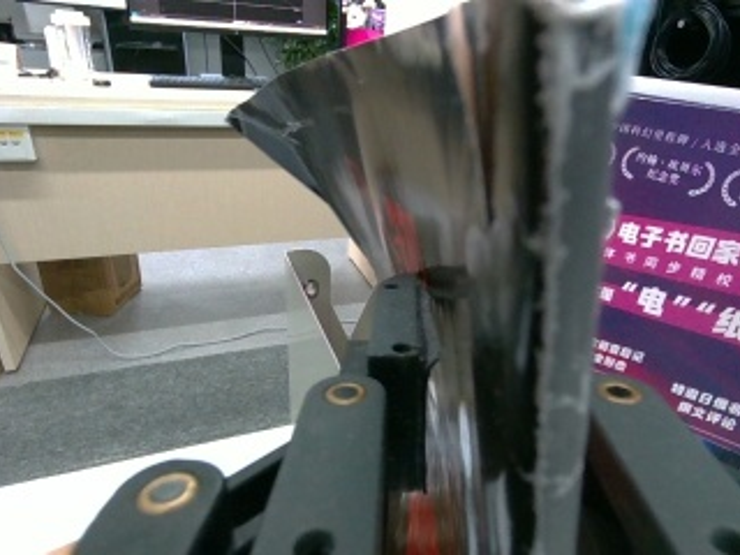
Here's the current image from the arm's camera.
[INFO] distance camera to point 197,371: 152cm.
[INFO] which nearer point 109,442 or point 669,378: Point 669,378.
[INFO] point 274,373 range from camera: 153cm.
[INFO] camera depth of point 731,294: 18cm.
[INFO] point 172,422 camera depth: 133cm.
